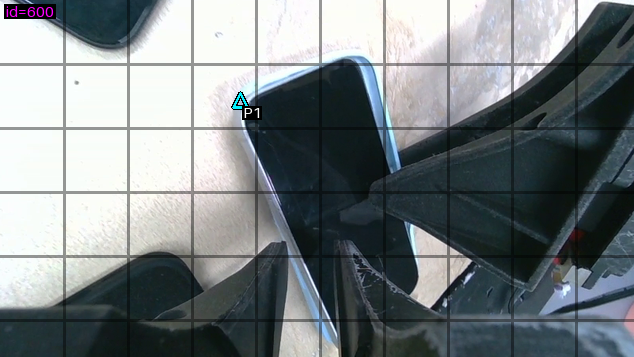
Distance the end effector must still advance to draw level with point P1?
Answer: 4.2 cm.
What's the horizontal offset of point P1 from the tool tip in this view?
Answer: 3.0 cm to the left.
